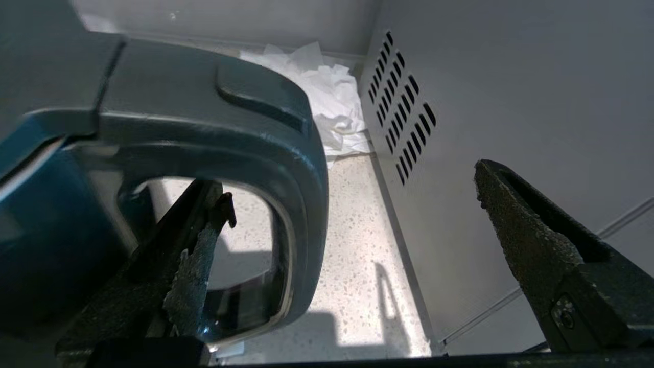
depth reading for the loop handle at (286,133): 7.5 centimetres
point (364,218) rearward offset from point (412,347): 7.4 centimetres
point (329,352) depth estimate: 24.4 centimetres
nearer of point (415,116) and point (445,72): point (445,72)
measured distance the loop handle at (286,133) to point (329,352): 21.7 centimetres
